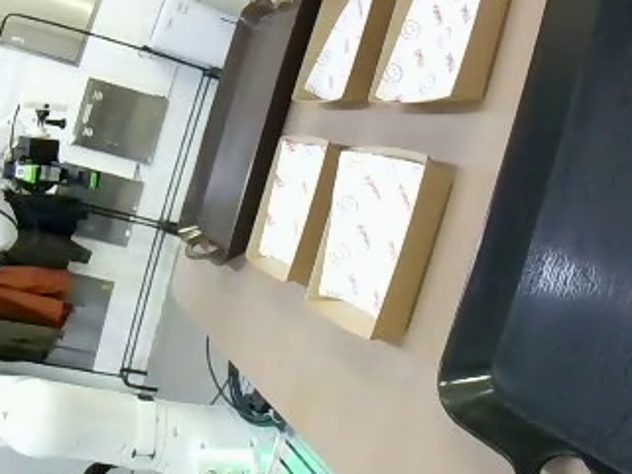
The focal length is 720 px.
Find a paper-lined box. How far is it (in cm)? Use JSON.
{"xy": [388, 199], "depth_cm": 55.7}
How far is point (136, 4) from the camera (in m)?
3.839
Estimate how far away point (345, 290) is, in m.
0.605
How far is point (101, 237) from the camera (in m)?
4.199
